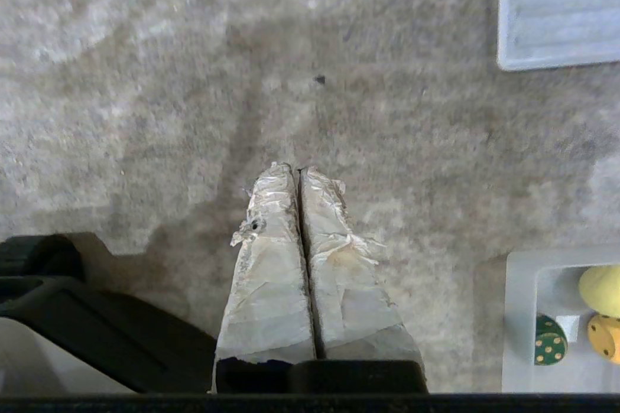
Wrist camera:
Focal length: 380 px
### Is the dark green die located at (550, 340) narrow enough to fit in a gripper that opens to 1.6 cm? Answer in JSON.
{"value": false}

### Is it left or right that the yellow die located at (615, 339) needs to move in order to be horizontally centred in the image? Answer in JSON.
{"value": "left"}

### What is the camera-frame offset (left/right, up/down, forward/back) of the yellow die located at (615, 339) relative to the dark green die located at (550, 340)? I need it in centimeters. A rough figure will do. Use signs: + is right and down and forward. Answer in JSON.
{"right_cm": 8, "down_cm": 0, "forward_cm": 0}

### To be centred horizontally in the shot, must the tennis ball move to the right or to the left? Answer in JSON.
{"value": "left"}

